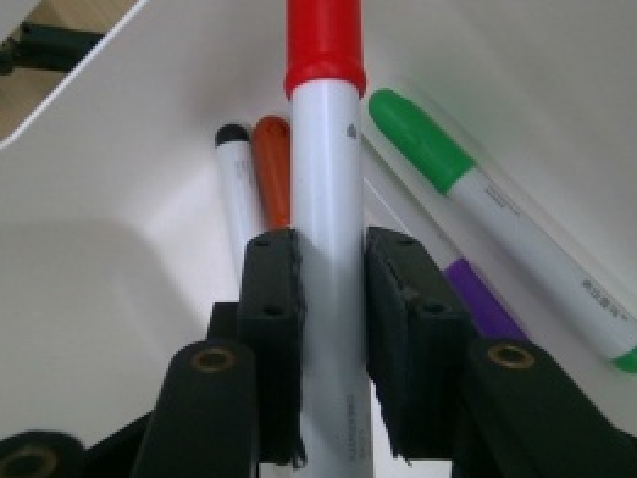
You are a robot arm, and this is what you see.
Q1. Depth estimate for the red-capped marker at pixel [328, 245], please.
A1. 0.102 m

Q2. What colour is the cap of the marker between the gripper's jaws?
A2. The cap of that marker is red.

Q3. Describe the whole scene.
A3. A dark gripper has its jaws on either side of a white-bodied marker with a red cap. Below it, other markers in black, orange, purple and green lie in a smooth white container. A bit of a wood-coloured surface and a dark object show past the container's edge at the top left.

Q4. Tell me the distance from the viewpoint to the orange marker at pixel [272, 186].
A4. 0.205 m

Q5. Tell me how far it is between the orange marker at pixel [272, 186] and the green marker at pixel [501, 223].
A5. 0.085 m

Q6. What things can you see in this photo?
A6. There are several markers, a container, and the jaws of a gripper.

